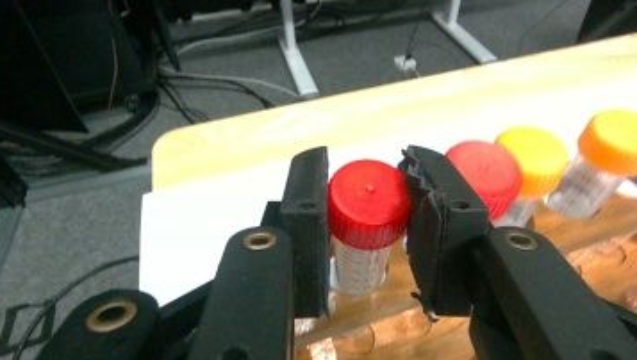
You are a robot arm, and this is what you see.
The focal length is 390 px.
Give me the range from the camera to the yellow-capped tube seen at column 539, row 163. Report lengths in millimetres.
105

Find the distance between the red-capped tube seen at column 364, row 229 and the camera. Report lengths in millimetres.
87

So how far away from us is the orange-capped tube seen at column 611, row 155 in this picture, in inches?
4.5

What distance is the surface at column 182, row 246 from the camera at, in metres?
0.242

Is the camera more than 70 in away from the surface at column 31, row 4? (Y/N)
N.

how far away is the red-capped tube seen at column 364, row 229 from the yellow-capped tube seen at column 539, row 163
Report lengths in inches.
2.2

